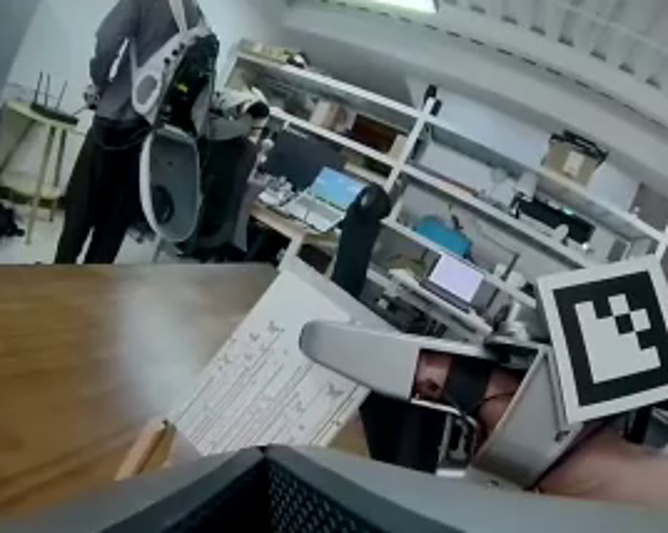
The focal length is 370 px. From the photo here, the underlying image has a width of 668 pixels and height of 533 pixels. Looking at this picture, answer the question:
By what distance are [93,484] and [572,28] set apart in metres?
3.420

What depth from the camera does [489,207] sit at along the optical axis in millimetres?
2627

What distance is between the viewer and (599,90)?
257.3cm

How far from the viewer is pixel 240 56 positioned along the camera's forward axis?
128.35 inches

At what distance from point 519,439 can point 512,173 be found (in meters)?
3.025

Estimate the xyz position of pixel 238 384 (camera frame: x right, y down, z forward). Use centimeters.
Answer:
(-5.7, 7.3, 21.9)

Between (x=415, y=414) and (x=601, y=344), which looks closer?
(x=601, y=344)

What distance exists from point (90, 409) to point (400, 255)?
2.956 m

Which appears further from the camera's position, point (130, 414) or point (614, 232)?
point (614, 232)

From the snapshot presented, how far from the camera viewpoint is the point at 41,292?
0.357 m

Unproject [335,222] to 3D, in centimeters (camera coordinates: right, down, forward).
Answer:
(1.0, -26.5, 227.9)

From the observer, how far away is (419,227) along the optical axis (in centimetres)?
283.8

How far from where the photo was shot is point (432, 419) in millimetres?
198

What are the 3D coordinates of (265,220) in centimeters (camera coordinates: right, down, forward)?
(-37.3, -25.5, 202.5)

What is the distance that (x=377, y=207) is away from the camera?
5.940 ft

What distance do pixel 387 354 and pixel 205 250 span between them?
1875 mm

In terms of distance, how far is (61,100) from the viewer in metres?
1.901

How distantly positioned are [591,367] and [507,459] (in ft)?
0.166

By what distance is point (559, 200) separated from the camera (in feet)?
9.196

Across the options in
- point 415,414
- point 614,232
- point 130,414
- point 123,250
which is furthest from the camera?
point 614,232

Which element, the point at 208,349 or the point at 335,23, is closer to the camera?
the point at 208,349

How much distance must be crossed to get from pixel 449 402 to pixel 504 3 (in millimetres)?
3295

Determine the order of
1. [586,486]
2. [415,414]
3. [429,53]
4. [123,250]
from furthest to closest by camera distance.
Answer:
[429,53], [123,250], [415,414], [586,486]
